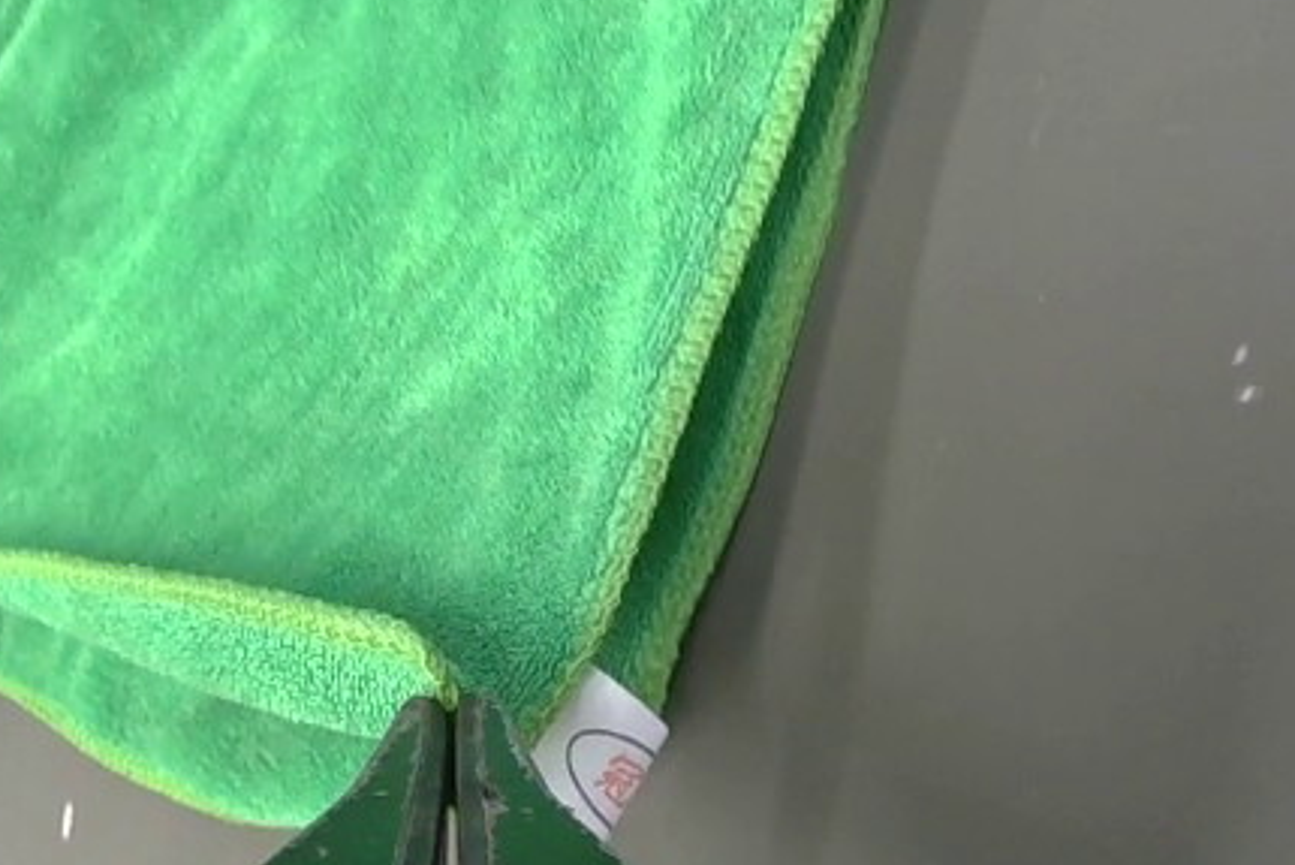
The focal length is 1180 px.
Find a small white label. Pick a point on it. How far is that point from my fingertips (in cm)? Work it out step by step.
Where the fingertips would meet: at (455, 725), depth ~ 14.9 cm
Small white label: at (594, 758), depth ~ 17.3 cm
Ahead = object depth - fingertip depth = 17.3 - 14.9 = 2.4 cm
Right of the fingertips ~ 2.0 cm
Down from the fingertips ~ 0.8 cm
Distance = sqrt(ahead**2 + right**2 + down**2) = sqrt(2.4**2 + 2.0**2 + 0.8**2) = 3.2 cm
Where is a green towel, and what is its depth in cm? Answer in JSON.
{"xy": [308, 366], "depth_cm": 23.9}
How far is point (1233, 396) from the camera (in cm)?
14.6
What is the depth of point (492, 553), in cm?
19.4
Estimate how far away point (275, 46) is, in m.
0.270
